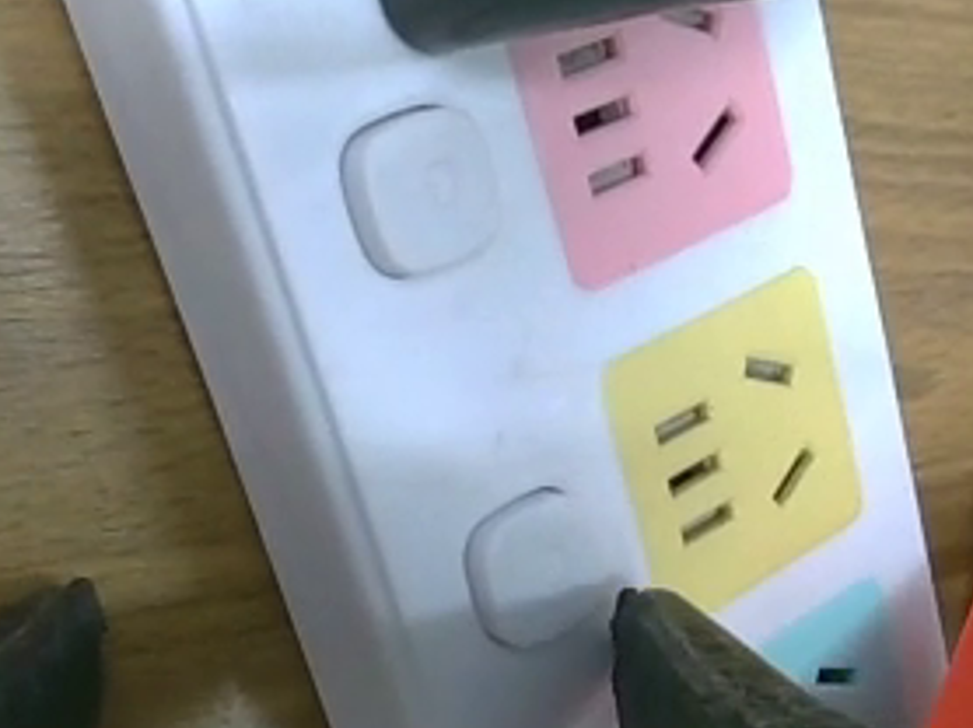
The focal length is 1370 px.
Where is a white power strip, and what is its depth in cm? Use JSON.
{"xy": [449, 411], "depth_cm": 13.8}
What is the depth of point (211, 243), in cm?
13.1
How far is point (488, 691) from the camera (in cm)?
14.5
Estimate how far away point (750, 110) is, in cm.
15.3
